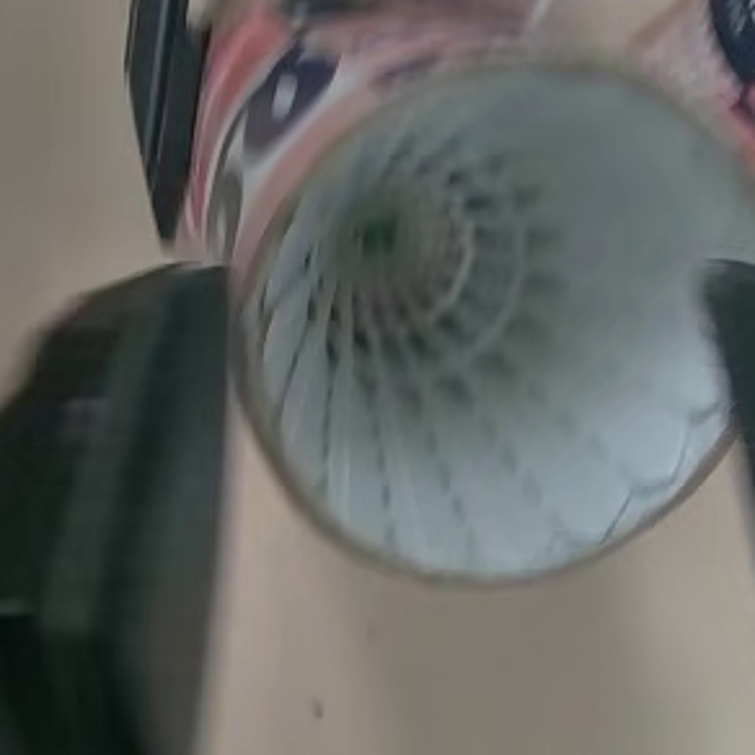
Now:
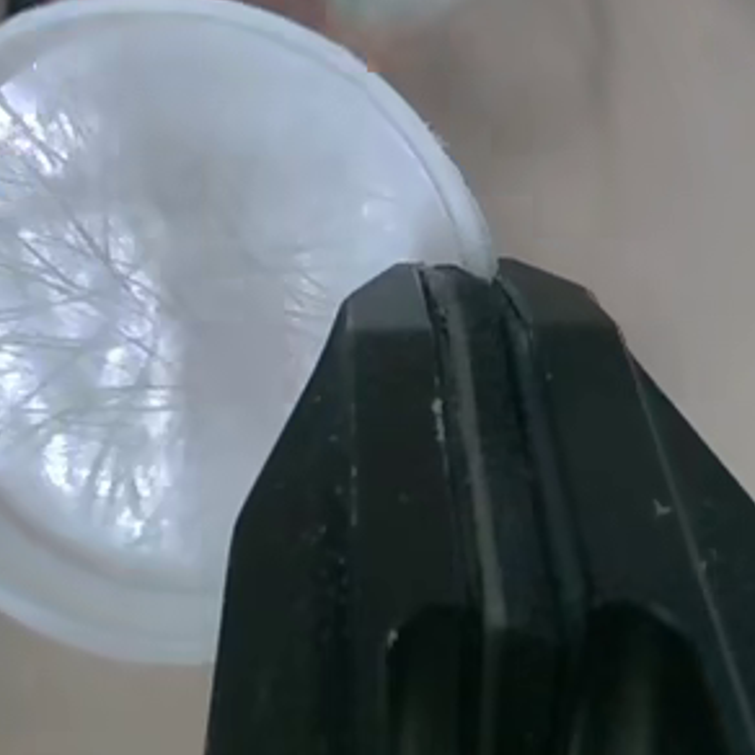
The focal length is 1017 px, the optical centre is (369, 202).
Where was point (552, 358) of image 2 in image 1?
on the gripper
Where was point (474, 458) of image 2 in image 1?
on the gripper
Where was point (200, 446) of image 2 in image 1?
out of view
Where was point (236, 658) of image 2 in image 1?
on the gripper
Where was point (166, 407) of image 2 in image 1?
out of view
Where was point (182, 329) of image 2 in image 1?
out of view
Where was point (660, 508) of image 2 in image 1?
on the gripper
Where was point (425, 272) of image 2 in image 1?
on the gripper
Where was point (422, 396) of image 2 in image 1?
on the gripper
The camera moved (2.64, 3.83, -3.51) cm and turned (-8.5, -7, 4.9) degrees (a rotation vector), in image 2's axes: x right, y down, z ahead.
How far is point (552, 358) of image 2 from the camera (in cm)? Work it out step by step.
Match in image 1: it moves with the camera, so can't triangulate
Estimated depth ≈ 7.2 cm
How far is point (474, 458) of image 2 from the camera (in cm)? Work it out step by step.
Match in image 1: it moves with the camera, so can't triangulate
Estimated depth ≈ 6.5 cm
